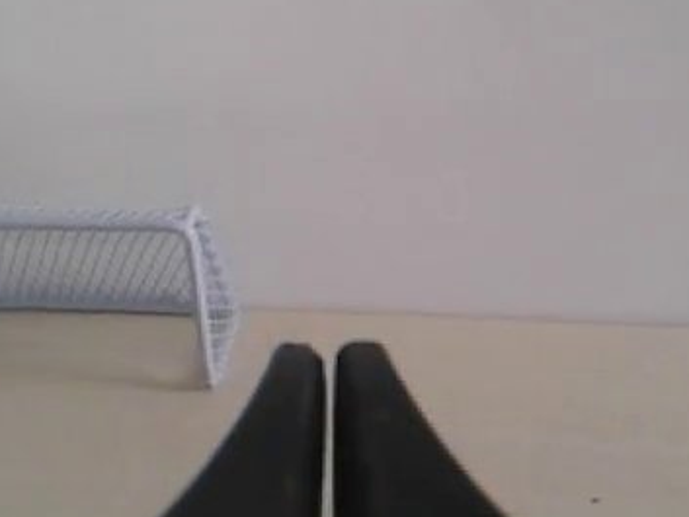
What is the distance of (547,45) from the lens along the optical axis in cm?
58.2

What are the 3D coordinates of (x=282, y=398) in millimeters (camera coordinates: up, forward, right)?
(-14, 101, -6)

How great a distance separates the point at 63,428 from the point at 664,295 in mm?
406

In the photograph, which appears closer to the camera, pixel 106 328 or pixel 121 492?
pixel 121 492

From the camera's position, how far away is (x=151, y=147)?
2.142 feet

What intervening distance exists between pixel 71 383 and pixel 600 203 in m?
0.370

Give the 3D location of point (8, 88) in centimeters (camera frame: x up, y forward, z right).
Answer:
(11.4, 64.1, -22.6)

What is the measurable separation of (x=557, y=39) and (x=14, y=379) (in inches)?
16.52

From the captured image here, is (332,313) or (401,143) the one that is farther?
(332,313)

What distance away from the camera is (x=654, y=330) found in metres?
0.681

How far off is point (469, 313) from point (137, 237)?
0.242 m

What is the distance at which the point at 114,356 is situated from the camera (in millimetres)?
678

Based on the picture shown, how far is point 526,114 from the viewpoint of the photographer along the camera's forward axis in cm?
60.8

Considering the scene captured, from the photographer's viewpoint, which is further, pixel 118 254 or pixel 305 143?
pixel 118 254

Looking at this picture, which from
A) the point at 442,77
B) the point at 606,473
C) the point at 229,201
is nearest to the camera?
the point at 606,473

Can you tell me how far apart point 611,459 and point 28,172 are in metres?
0.428

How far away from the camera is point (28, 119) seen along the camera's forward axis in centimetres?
65.2

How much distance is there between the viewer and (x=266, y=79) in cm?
61.5

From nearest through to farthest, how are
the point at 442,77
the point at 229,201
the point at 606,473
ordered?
1. the point at 606,473
2. the point at 442,77
3. the point at 229,201

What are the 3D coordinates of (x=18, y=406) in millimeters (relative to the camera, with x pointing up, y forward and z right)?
(-94, 636, -210)

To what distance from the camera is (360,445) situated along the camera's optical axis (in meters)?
0.092

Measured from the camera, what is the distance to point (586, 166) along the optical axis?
624 mm

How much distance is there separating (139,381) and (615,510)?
0.309m
